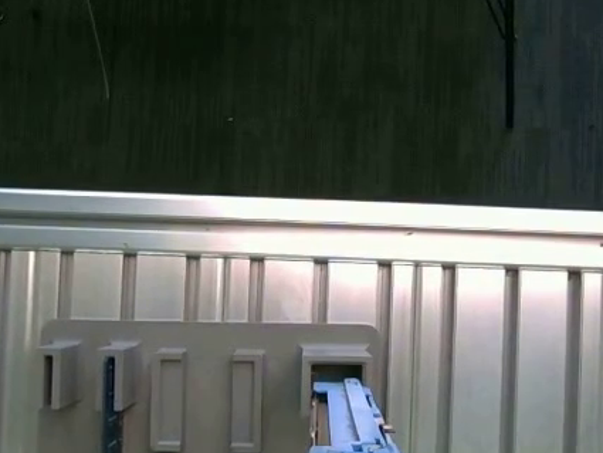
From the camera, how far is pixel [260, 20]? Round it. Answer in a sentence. That's 117 centimetres.
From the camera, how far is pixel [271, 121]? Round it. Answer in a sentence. That's 114 centimetres.
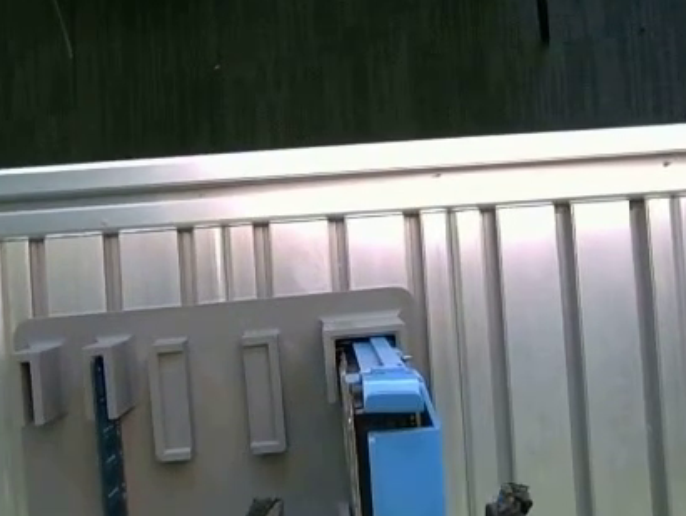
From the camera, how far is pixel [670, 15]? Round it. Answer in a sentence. That's 113 centimetres.
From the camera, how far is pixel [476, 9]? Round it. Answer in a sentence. That's 113 centimetres.
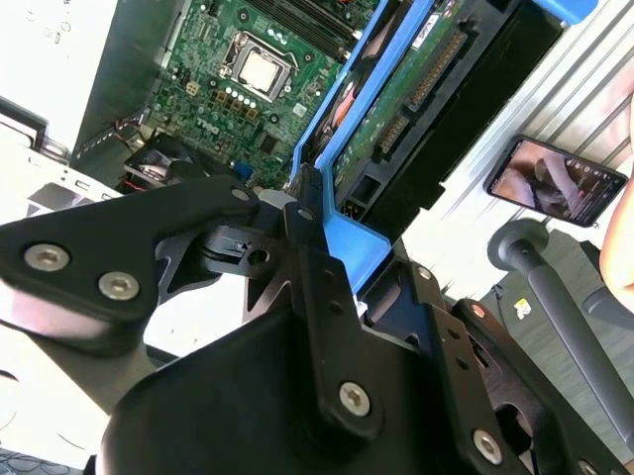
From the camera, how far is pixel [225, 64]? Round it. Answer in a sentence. That's 41 centimetres.
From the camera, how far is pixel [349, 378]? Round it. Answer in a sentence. That's 7 centimetres.
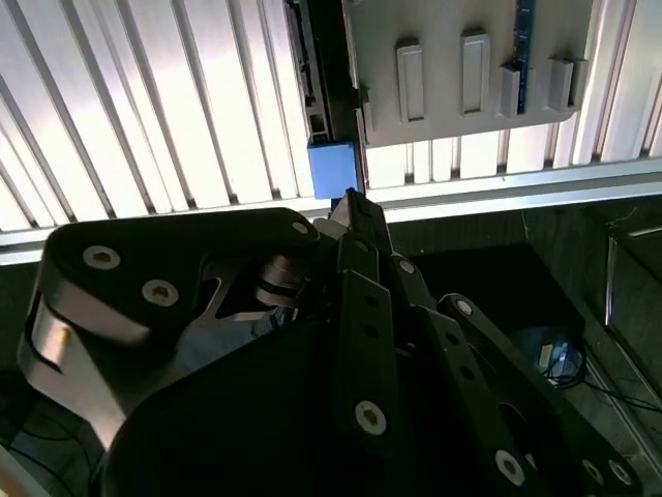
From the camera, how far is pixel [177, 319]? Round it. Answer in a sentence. That's 7 centimetres.
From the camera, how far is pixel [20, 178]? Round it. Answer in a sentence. That's 36 centimetres.
